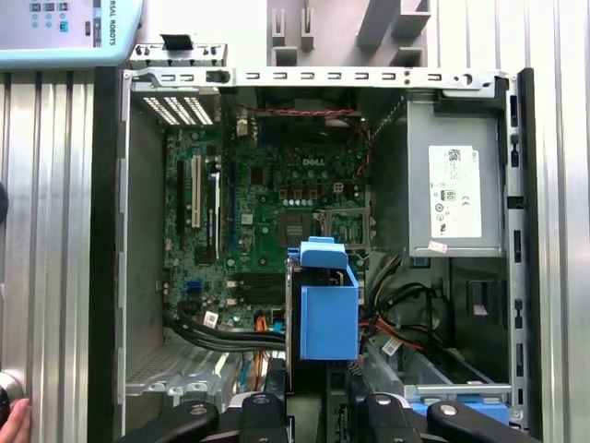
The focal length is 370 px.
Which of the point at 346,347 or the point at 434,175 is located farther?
the point at 434,175

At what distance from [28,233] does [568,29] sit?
0.746 metres

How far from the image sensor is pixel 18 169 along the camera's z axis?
461mm

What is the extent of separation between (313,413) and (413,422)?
4.1 cm

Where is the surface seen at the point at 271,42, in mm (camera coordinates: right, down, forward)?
(-30, -231, 458)

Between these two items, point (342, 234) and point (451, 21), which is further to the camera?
point (451, 21)

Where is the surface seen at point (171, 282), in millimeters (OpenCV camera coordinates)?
(-149, 68, 436)

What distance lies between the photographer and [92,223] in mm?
285

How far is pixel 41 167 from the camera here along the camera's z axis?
46.1 centimetres

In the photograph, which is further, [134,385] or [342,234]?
[342,234]

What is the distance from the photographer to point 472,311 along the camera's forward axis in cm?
30.4

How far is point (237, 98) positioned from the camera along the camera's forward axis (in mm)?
316

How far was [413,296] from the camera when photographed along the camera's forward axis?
450mm

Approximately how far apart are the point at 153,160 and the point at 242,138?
10.8cm

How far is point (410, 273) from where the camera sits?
0.452m

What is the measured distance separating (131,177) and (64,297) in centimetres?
22.4

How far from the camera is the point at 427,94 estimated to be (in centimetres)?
30.7

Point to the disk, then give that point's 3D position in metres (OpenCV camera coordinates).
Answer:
(327, 318), at (0.011, 0.032, 0.125)
